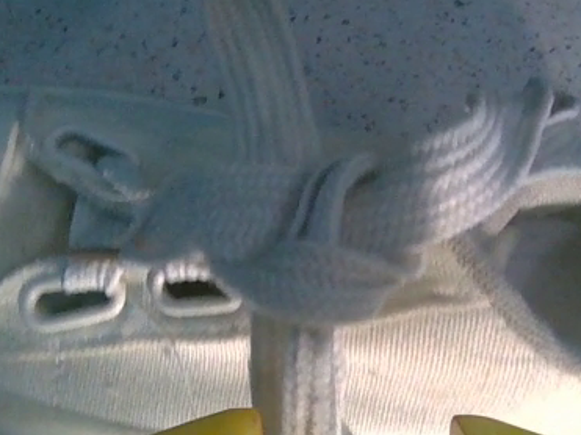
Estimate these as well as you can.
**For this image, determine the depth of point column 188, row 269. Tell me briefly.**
Roughly 4.9 inches.

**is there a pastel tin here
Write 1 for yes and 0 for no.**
0

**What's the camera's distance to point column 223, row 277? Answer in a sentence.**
Point column 223, row 277 sits about 4.2 inches away.

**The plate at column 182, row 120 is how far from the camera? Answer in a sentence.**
I'd need a view that shows the plate, and this one doesn't.

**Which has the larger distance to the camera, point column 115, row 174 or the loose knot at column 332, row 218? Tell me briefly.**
Looks like point column 115, row 174.

